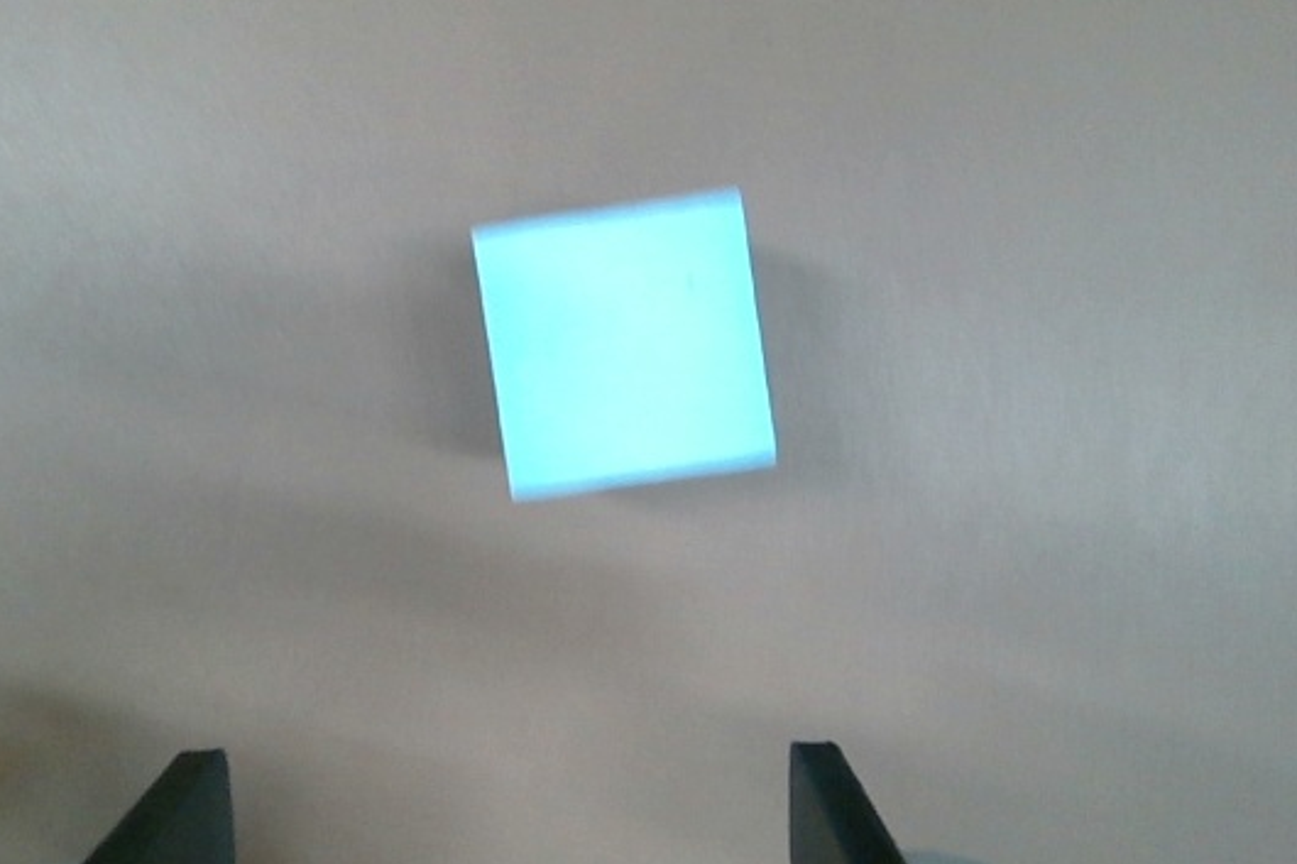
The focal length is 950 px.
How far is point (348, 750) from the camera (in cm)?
27.9
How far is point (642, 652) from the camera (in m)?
0.274
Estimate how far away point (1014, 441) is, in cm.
26.5
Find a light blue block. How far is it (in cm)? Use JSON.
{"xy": [625, 341], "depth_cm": 21.1}
